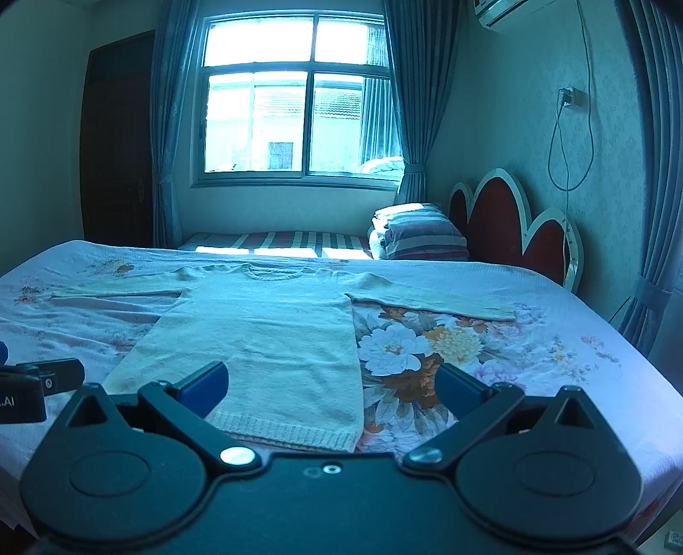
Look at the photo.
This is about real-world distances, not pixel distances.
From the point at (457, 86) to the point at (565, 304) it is 6 ft.
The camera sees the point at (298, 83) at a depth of 6 ft.
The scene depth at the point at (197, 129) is 7 ft.
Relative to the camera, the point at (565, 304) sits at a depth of 2 ft.
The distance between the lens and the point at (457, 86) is 6 ft.
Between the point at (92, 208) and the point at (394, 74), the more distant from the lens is the point at (92, 208).
